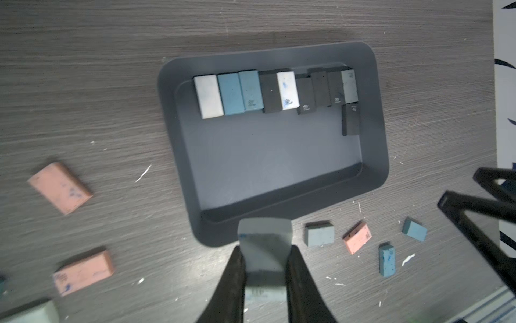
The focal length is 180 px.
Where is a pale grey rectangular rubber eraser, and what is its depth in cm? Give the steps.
Position in the image: (319, 233)
Endpoints: (319, 224), (319, 245)
Size in pixels = 245 - 224 = 21 px
Real size ≈ 2.9 cm
Depth = focal length · real size / size in pixels = 180 · 2.9 / 21 = 24.9 cm
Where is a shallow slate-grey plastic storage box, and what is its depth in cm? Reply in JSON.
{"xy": [278, 165], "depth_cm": 24.9}
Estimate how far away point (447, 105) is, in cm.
34.8
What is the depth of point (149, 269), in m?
0.210
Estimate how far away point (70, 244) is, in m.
0.189
